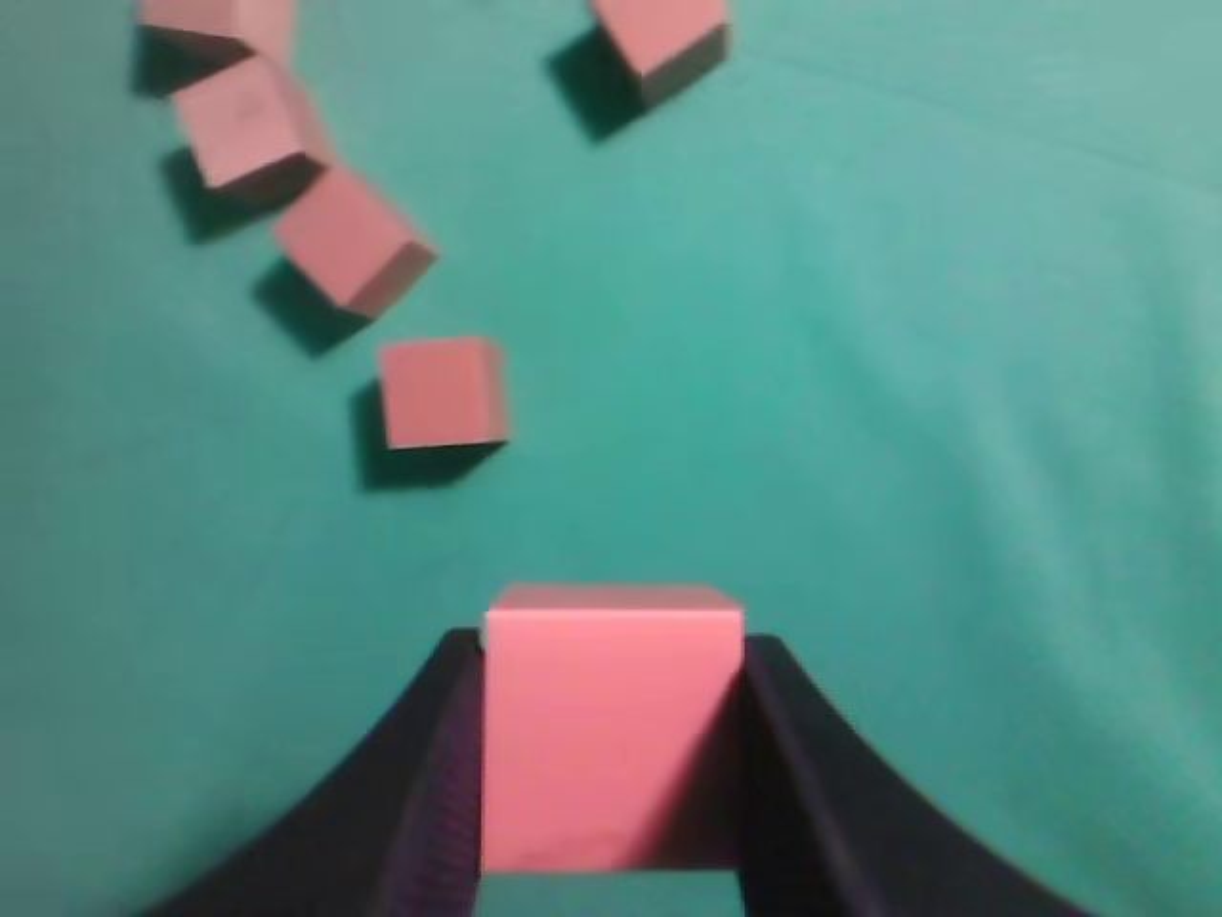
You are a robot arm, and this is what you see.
If the camera were focused on the block @ 443,390, would switching to the pink cube @ 608,688 mean focusing nearer? Return JSON.
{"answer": "yes"}
If a second camera were placed far out along the first camera's view direction, facing back at it, which object would it see as closer, the block @ 443,390 or the pink cube @ 608,688? Return JSON.
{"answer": "the block"}
